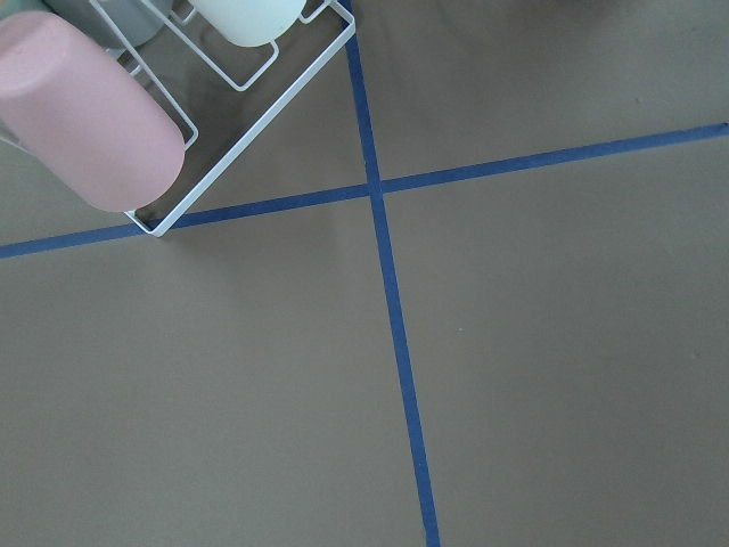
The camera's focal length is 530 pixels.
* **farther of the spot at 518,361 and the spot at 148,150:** The spot at 518,361
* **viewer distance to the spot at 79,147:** 291 mm
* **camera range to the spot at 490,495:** 376 mm
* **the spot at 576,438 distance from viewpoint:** 377 mm
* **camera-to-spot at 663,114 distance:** 394 mm
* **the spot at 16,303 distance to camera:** 407 mm
